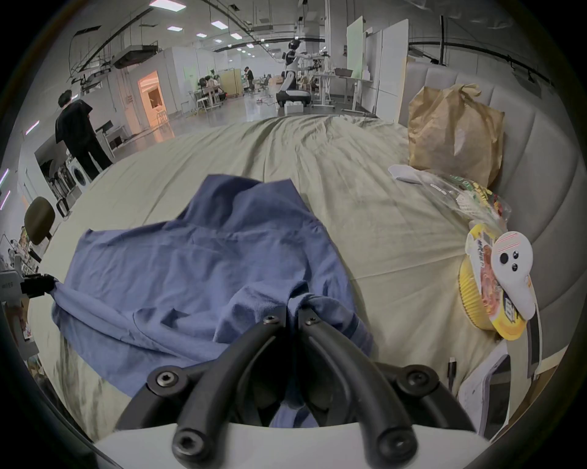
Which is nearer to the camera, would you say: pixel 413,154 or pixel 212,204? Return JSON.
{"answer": "pixel 212,204"}
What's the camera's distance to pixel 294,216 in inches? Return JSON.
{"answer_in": 9.5}
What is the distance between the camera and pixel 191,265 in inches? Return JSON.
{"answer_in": 8.2}
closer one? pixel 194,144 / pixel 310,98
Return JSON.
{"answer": "pixel 194,144"}
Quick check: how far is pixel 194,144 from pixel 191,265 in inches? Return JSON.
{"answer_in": 20.9}
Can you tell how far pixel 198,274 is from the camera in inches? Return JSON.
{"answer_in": 7.9}
